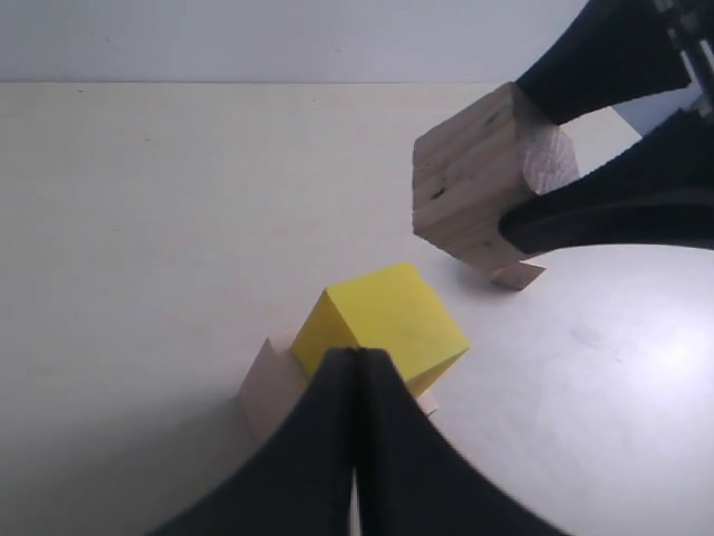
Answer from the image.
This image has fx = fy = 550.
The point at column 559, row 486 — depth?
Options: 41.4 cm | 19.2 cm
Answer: 41.4 cm
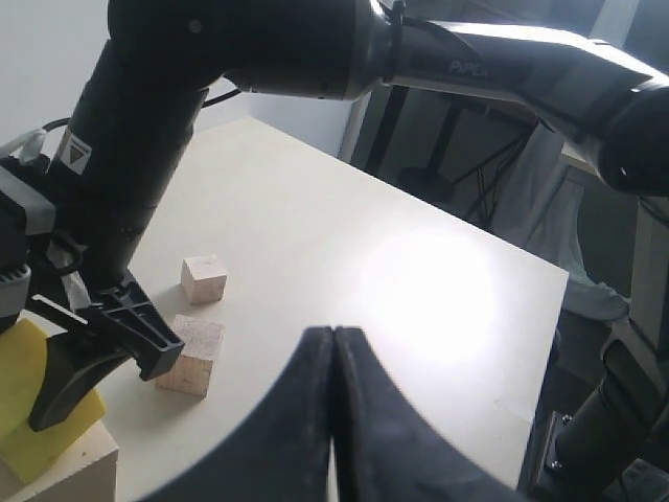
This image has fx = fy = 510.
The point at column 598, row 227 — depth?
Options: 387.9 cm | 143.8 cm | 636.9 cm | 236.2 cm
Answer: 236.2 cm
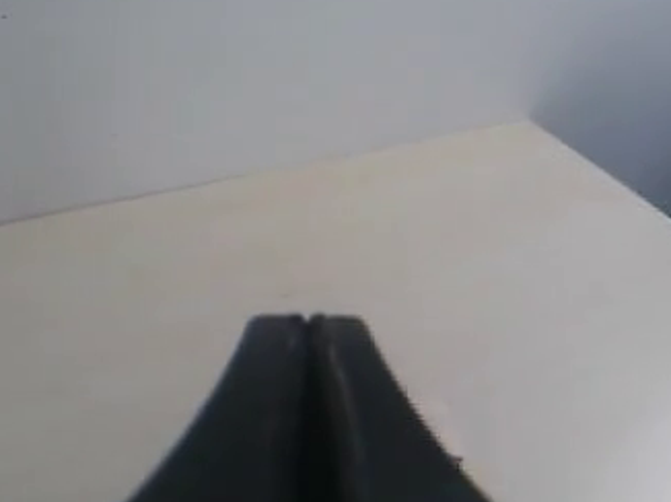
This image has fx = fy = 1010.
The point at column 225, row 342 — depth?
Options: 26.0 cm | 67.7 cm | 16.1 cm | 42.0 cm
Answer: 67.7 cm
